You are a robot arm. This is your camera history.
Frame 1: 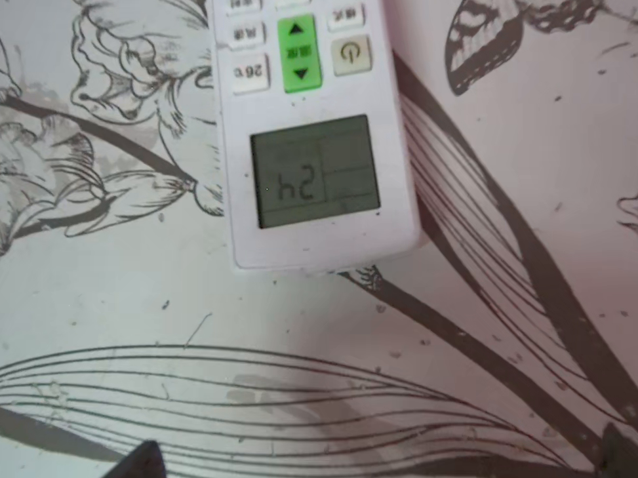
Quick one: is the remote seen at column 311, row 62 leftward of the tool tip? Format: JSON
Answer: {"result": true}
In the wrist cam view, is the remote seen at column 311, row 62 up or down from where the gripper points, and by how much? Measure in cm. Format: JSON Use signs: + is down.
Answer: {"down_cm": -6.5}
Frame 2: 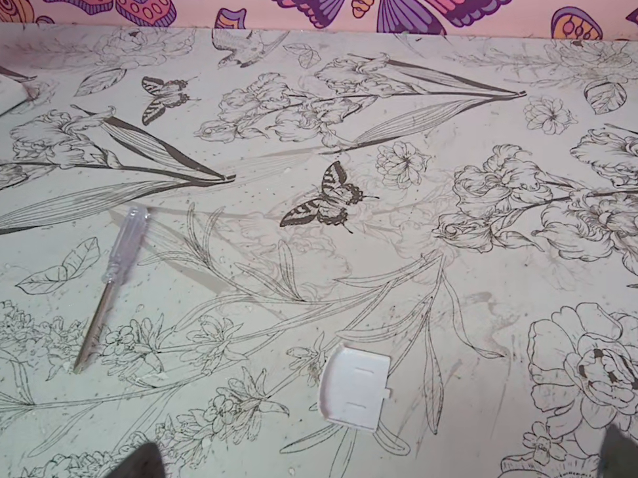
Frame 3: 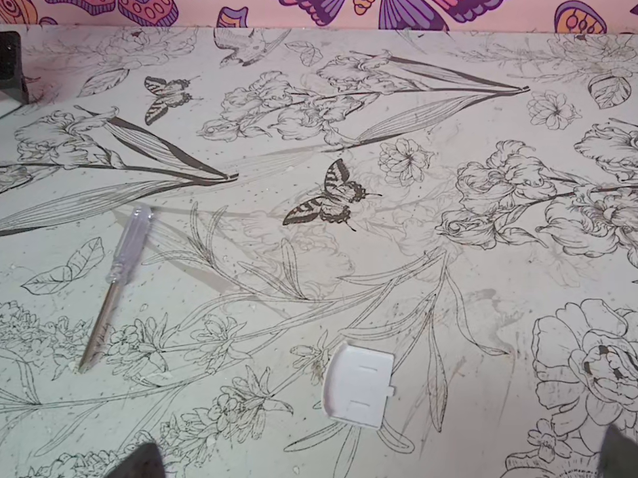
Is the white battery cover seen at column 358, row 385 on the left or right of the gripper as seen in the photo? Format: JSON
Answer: {"result": "left"}
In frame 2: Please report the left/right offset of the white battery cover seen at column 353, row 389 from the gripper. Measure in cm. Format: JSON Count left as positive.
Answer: {"left_cm": 1.6}
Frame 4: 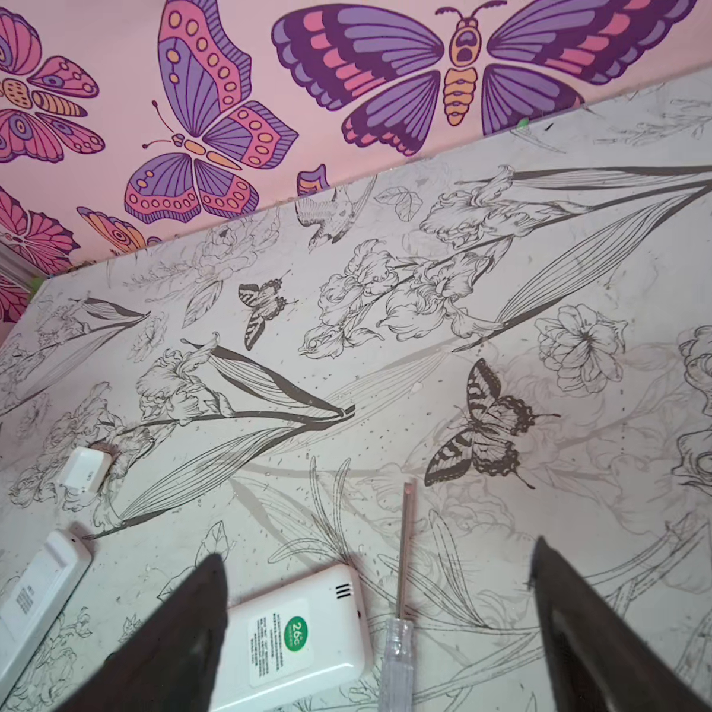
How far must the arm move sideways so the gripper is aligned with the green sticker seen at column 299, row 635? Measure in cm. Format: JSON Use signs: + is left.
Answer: {"left_cm": 4.3}
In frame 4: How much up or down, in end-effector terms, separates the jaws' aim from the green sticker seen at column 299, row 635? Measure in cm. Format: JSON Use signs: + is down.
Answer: {"down_cm": 15.5}
